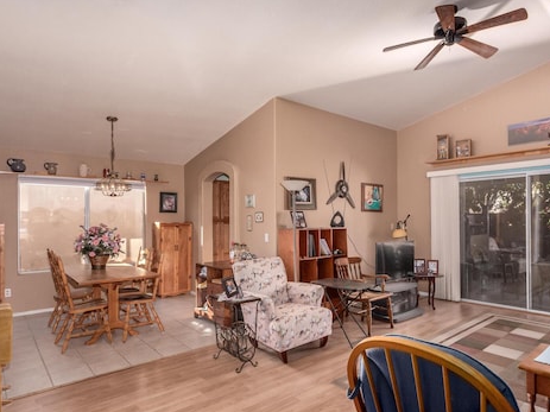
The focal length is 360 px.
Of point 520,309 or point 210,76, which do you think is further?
point 520,309

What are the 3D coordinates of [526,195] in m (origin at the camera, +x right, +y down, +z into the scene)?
(3.66, -0.15, 5.01)

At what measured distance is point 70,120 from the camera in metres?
4.93

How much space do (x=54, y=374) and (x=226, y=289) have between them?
1.65m

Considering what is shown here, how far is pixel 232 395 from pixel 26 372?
198 centimetres

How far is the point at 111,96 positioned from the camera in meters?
4.44

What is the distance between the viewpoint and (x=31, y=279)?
5627 mm

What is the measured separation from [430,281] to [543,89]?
3152 millimetres

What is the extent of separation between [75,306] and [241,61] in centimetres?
329

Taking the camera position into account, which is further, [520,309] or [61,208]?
[61,208]

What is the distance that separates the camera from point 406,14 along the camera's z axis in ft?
11.0

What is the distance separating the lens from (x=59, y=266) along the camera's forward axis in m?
4.06

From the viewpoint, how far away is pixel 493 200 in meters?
5.40

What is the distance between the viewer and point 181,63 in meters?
3.91

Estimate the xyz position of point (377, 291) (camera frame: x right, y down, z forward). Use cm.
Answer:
(137, 114, 473)

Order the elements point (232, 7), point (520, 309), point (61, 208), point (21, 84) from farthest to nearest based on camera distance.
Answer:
1. point (61, 208)
2. point (520, 309)
3. point (21, 84)
4. point (232, 7)

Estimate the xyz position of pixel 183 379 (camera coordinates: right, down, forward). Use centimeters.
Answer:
(-78, 150, 316)

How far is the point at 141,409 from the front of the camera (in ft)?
8.87

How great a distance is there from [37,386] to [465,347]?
4037 millimetres

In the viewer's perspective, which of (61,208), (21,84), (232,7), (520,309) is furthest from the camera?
(61,208)

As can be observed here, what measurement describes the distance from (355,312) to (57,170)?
193 inches

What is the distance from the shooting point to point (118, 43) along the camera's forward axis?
3.48 meters

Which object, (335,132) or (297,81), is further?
(335,132)
